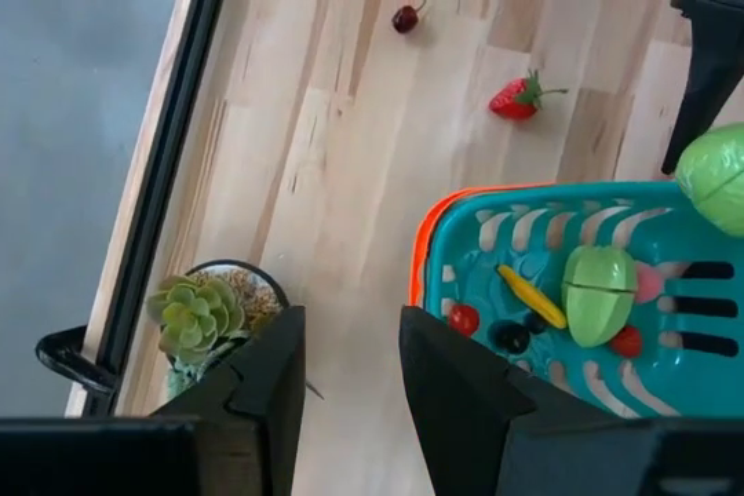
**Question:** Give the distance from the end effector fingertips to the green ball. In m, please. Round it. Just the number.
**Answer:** 0.18

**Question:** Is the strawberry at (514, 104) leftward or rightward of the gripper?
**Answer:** right

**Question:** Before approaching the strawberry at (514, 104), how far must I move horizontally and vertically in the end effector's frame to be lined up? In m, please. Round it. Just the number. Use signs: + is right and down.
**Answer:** [0.14, -0.05]

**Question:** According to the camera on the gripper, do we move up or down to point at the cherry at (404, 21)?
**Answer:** up

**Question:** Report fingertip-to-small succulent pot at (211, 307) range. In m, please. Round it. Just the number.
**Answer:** 0.23

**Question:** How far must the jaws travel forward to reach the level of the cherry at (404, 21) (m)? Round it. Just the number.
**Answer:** 0.32

